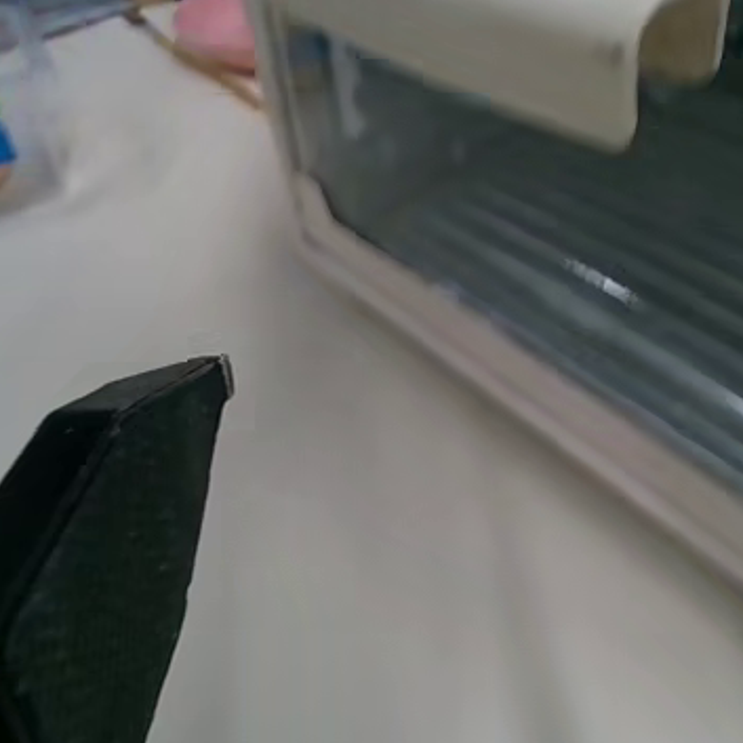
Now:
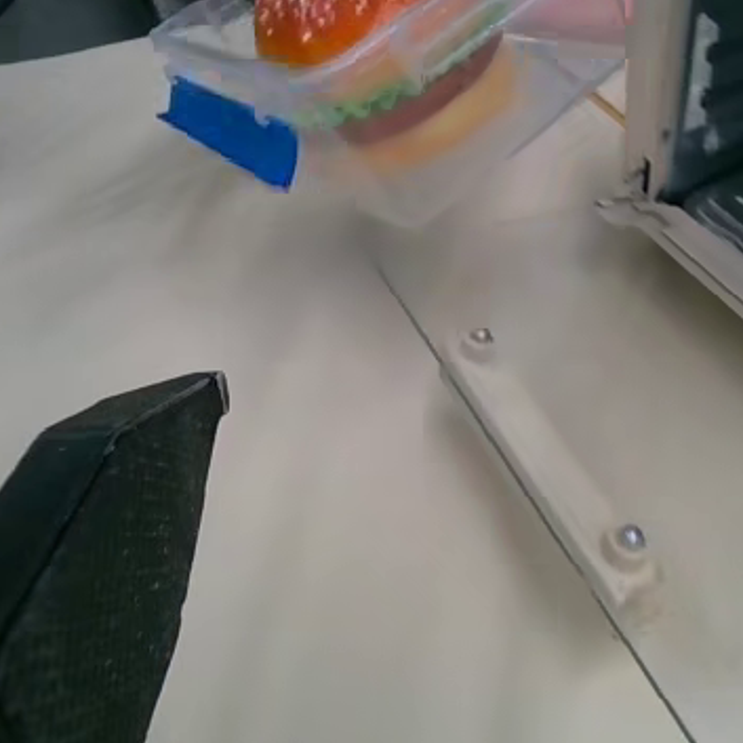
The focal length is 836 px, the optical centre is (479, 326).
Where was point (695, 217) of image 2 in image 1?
[380, 249]
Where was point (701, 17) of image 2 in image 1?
out of view
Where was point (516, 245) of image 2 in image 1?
[178, 314]
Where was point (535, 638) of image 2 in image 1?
out of view
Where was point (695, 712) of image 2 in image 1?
out of view
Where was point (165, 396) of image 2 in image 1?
on the gripper
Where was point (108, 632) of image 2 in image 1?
on the gripper
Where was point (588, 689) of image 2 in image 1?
out of view
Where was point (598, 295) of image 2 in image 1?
[275, 363]
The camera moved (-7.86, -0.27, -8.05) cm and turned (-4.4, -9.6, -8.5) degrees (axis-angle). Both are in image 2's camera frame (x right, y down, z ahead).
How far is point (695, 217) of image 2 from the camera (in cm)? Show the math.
Same point in image 1: (380, 249)
Lens distortion: small
Without the rotation = (380, 249) rotated by (4.4, 9.6, 8.5) degrees = (537, 181)
Parallax in x = 537 - 695 = -158 px
Pixels from centre = 537 - 479 = 58 px
Depth = (focal length × move right - pixels from centre × move ahead) / parallax = (836 × (-7.86) - 58 × (-8.05)) / (-158) = (-6570.96 - (-466.9)) / (-158) = -6104.06 / (-158) = 38.6 cm
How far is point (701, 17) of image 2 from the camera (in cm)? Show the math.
Same point in image 1: out of view, so can't triangulate
Depth by eye ≈ 34.3 cm
